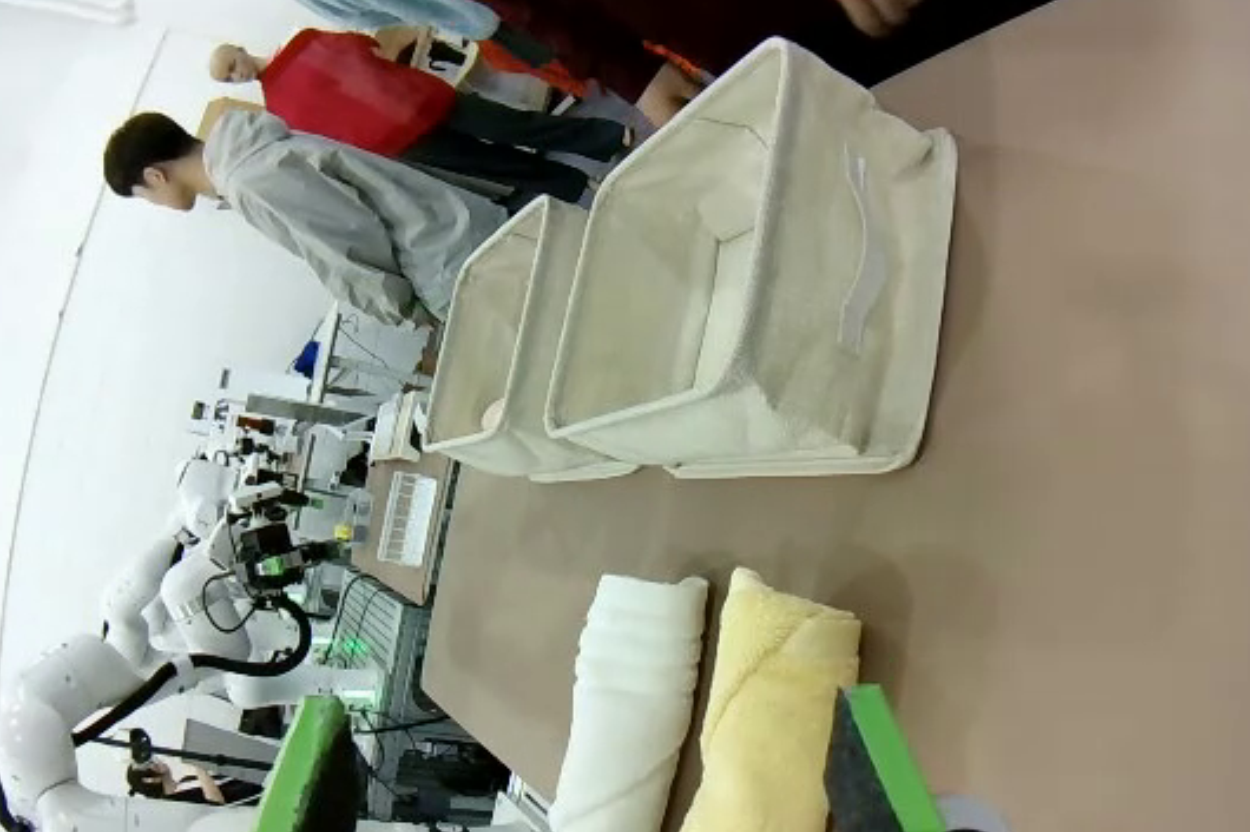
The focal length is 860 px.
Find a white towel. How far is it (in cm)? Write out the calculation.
Pixel: (633, 710)
Opposite edges: (571, 711), (688, 731)
Apparent span = √((688 - 571)² + (731 - 711)²) = 119 px
Physical span ≈ 8.2 cm
Distance from the camera = focal length · physical span / apparent span = 860 · 8.2 / 119 = 59.3 cm
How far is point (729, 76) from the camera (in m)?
0.485
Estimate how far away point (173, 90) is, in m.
4.478
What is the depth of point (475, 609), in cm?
106.0
